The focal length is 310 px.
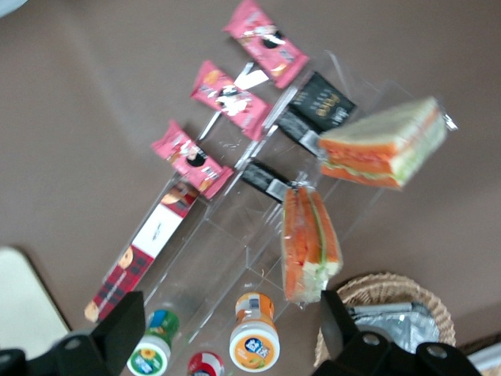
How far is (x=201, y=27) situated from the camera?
487mm

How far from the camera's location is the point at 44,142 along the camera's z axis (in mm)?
526

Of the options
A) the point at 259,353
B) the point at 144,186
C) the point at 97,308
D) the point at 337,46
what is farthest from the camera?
the point at 144,186

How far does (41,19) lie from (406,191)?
671 mm

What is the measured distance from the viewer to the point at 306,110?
0.389 metres

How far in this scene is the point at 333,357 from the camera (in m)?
0.108

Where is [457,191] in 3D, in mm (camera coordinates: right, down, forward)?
(365, 7, 528)

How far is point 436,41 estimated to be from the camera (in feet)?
1.584

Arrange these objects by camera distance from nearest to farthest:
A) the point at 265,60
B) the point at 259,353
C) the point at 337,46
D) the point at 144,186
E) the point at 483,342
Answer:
the point at 259,353 < the point at 265,60 < the point at 337,46 < the point at 144,186 < the point at 483,342

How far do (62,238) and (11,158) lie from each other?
16.3 centimetres

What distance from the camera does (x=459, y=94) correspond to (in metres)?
0.497

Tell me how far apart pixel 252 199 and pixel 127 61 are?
0.308 metres

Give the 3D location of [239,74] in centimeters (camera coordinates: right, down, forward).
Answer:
(-1.7, -18.5, 49.7)

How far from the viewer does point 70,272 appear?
1.874 ft

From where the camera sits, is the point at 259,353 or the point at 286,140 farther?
the point at 286,140

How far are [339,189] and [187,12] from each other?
1.257 ft

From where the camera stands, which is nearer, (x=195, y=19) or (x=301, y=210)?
(x=301, y=210)

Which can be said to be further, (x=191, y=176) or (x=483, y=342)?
(x=483, y=342)

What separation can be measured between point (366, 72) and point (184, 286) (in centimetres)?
49.1

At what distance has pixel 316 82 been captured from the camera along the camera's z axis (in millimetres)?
382

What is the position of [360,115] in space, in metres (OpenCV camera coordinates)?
(0.142, -0.093, 0.391)

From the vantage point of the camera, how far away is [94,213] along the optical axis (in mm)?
548

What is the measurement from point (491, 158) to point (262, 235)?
419 millimetres
